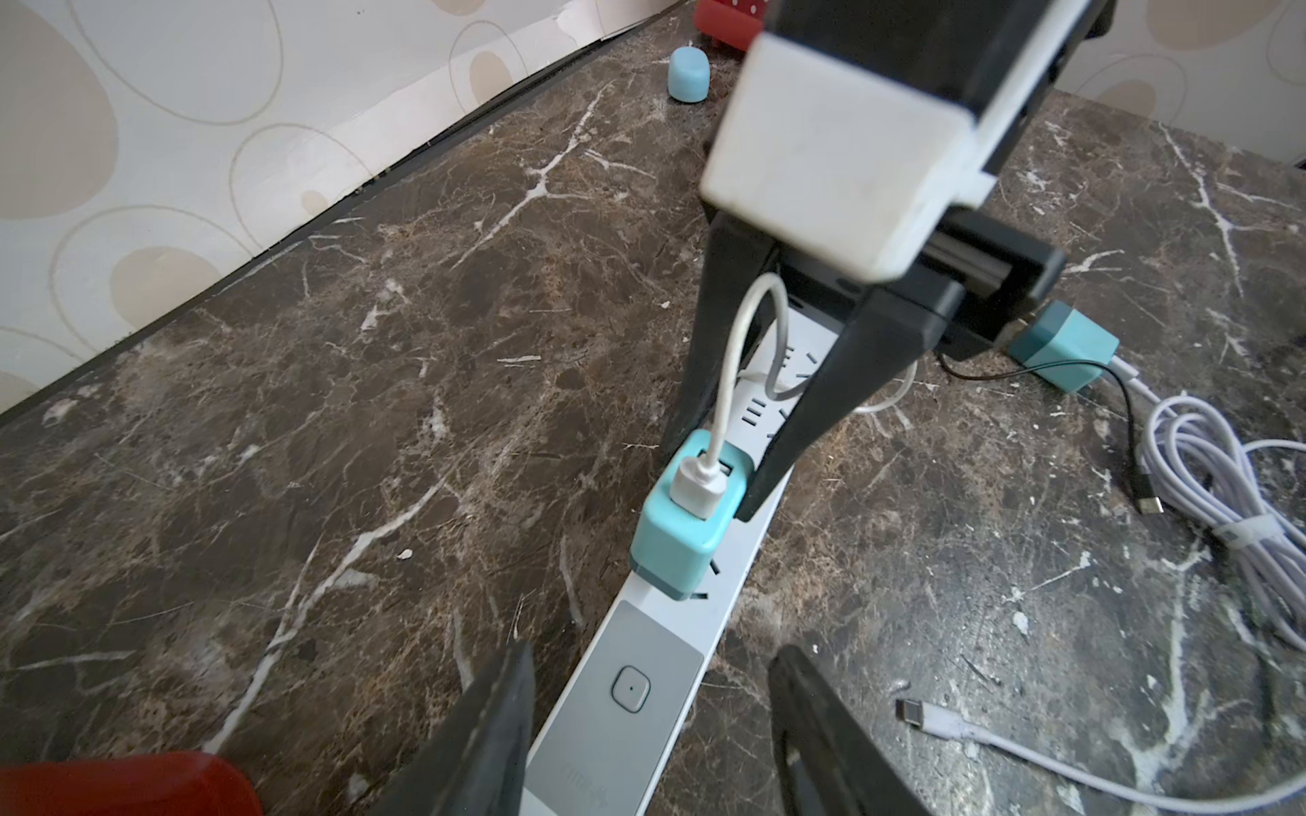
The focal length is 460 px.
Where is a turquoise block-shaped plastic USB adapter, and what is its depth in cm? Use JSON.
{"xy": [677, 539], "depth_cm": 13.7}
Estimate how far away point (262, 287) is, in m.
0.300
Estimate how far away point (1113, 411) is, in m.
0.292
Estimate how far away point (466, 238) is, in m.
0.336
